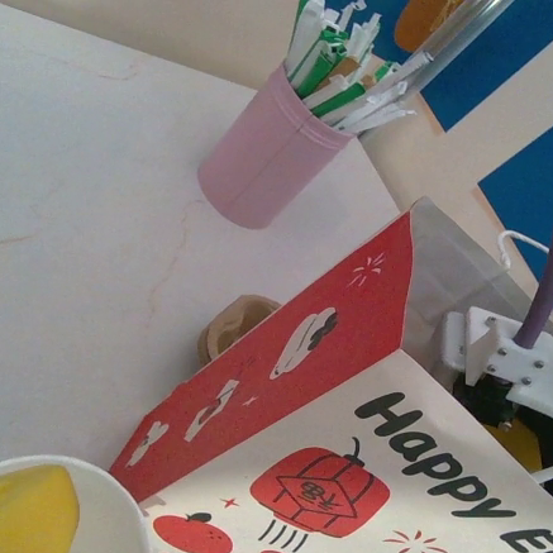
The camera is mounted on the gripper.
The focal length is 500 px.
<question>The pink cup: how wide? No need to be exact.</question>
<answer>About 10 cm</answer>
<question>The pink cup and the bag: which is further from the camera?</question>
<answer>The pink cup</answer>
